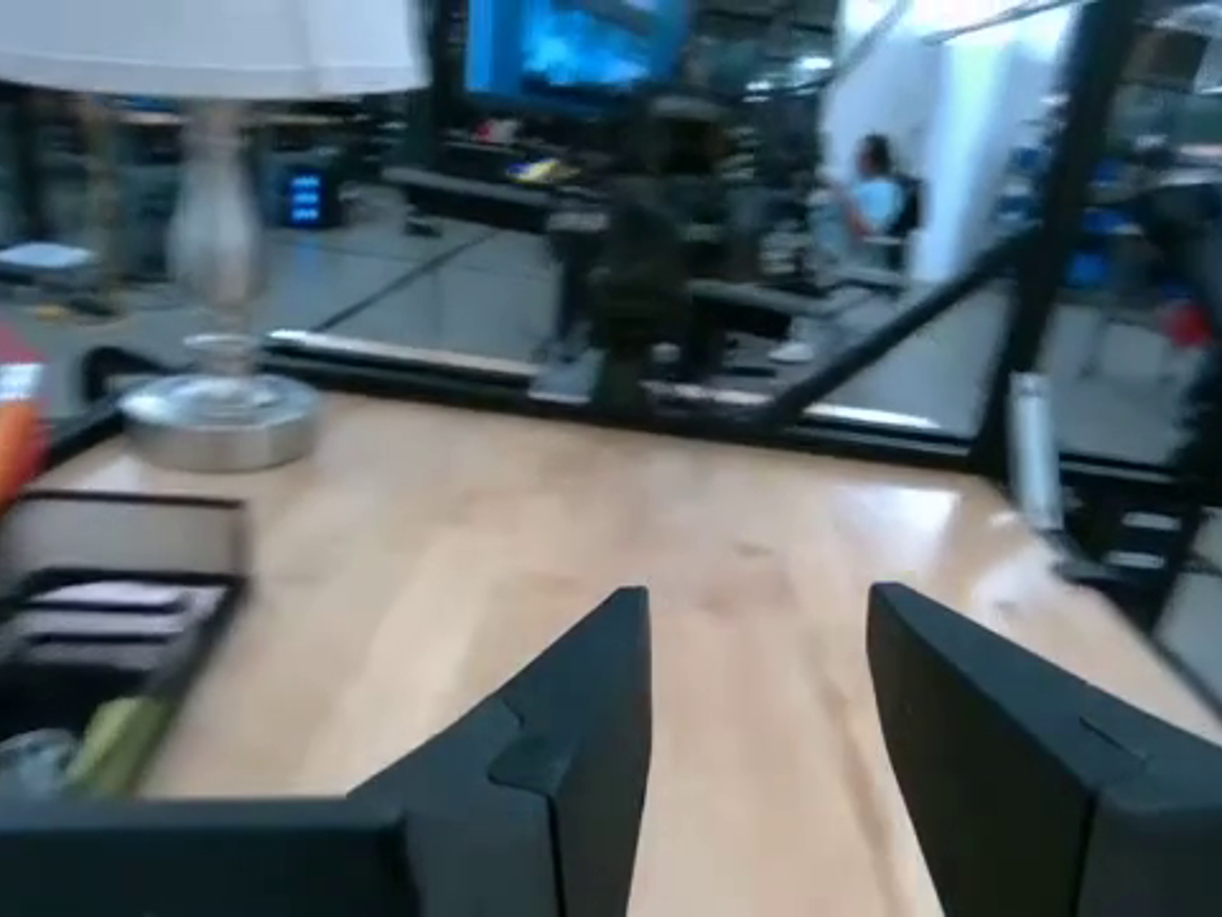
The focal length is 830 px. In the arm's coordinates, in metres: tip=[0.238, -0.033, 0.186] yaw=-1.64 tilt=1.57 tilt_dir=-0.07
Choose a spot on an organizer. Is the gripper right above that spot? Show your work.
Organizer: pixel (70, 658)
Going straight down, the gripper lands: below the picture
Error right in the picture ~ -0.235 m
Error up in the picture ~ 0.189 m
Picture right, in the arm's axes = (cos(yaw), sin(yaw)) = (cos(-1.64), sin(-1.64)) = (-0.069, -0.998)
Picture up, in the arm's axes = (-sin(yaw), cos(yaw)) = (0.998, -0.069)
Move = error right * picture right + error up * picture up = -0.235 * (-0.069, -0.998) + 0.189 * (0.998, -0.069) = (0.205, 0.221) m
New position = tip + move = (0.238, -0.033) + (0.205, 0.221) = (0.443, 0.188) m
Length of the move = sqrt(0.205**2 + 0.221**2) = 0.301 m
Lined up (within 0.02 m)? 0.301 >= 0.02, so no
